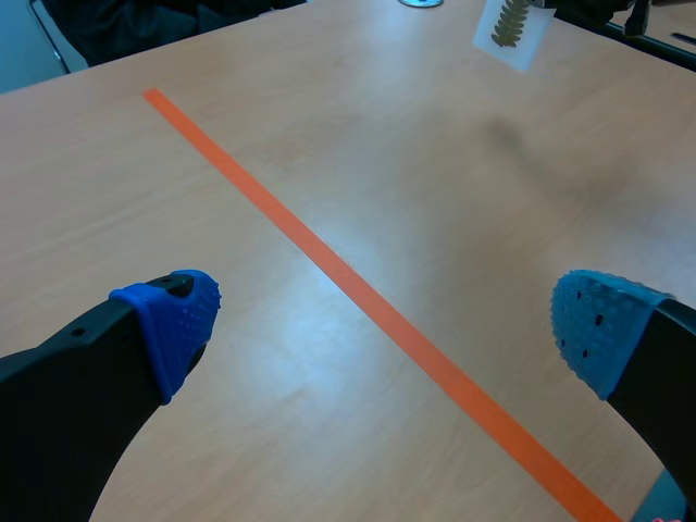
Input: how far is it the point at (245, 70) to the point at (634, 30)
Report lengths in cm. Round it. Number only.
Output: 39
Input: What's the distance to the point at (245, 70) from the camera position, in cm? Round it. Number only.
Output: 50
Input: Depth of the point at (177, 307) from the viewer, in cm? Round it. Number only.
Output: 9
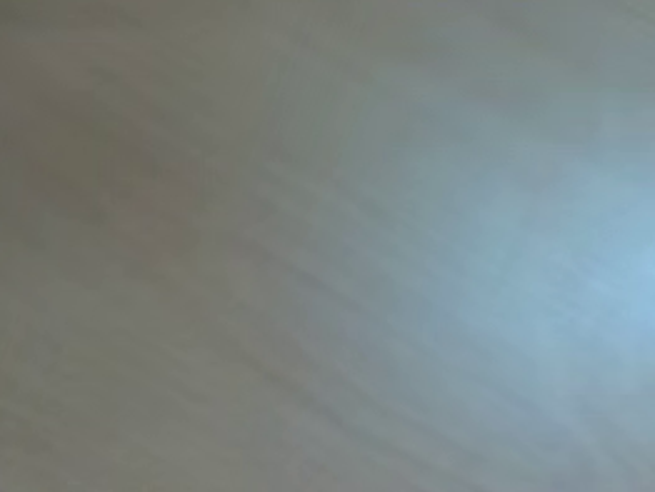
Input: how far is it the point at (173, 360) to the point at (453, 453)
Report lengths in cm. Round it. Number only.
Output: 8
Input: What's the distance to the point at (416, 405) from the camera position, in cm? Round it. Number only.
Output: 29
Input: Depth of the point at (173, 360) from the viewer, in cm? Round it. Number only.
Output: 29
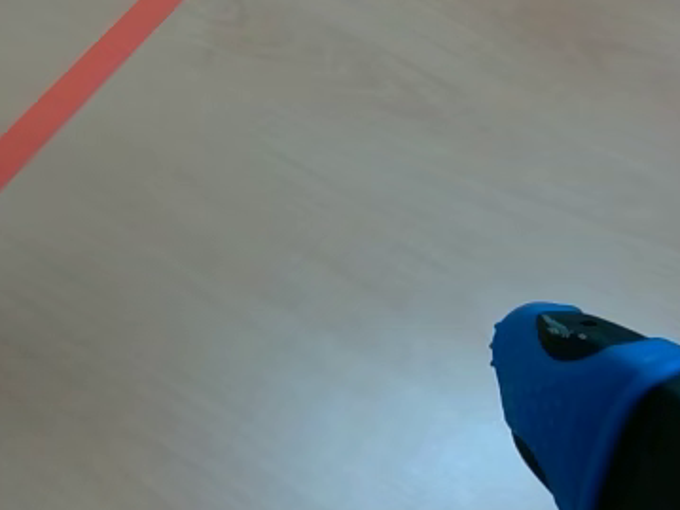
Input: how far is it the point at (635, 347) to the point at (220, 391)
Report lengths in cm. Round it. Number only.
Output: 24
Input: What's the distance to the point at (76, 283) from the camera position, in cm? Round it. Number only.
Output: 32
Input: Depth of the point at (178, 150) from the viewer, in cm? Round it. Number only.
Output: 37
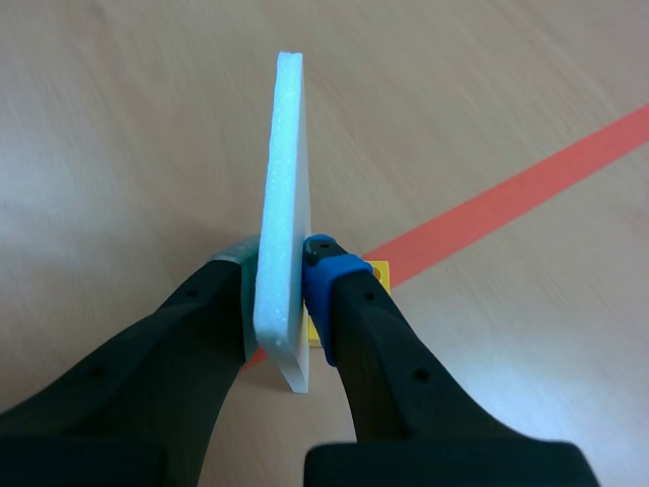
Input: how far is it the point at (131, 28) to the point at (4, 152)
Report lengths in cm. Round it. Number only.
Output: 11
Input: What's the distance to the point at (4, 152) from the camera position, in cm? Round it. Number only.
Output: 20
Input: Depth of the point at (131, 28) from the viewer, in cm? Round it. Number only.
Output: 24
